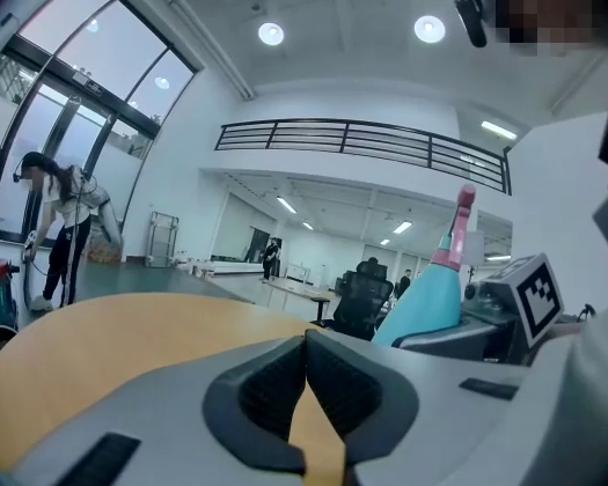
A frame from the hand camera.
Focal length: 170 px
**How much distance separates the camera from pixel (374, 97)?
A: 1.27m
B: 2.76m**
B

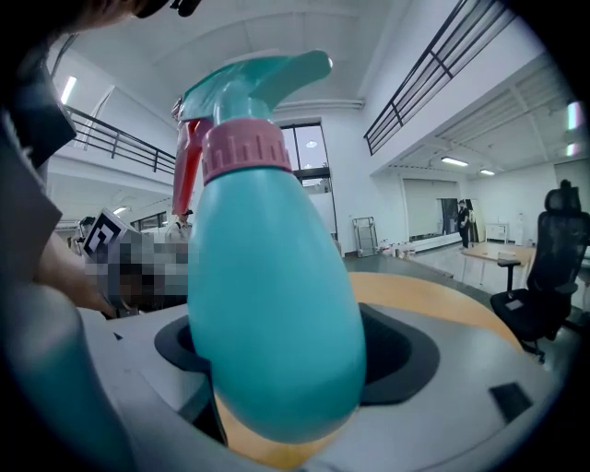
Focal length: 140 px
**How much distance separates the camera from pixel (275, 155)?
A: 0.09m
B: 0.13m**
B

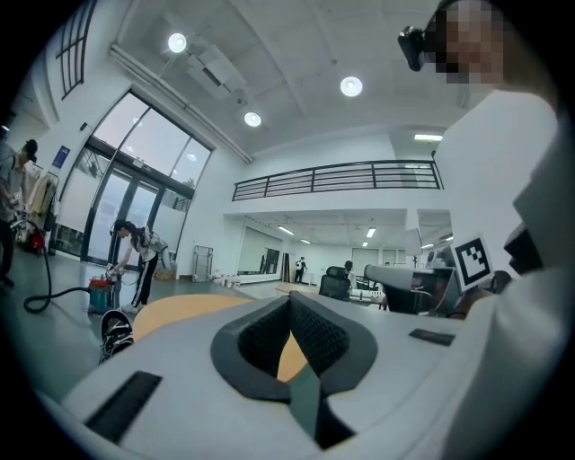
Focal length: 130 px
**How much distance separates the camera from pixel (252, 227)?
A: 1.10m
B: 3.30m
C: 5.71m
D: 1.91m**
C

